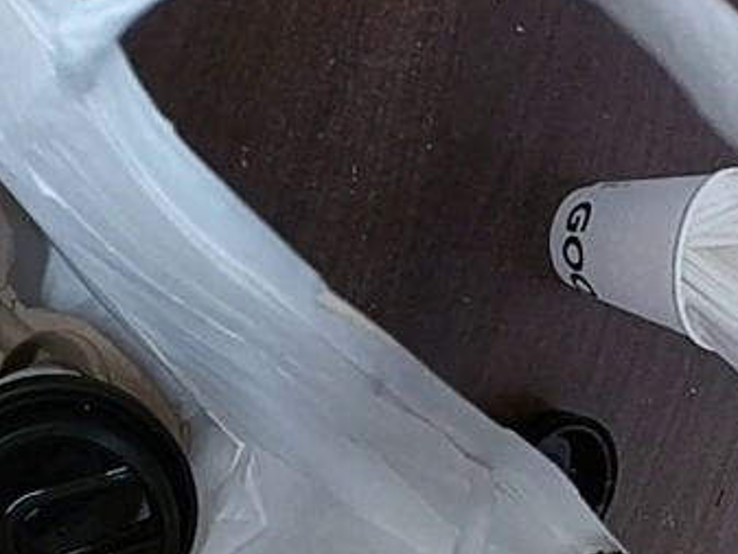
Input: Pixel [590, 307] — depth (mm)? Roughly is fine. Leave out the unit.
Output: 442
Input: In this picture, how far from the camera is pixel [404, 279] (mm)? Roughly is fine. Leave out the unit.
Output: 381
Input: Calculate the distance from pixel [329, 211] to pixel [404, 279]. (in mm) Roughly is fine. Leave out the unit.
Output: 55
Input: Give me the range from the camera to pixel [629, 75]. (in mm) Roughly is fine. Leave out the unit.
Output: 432
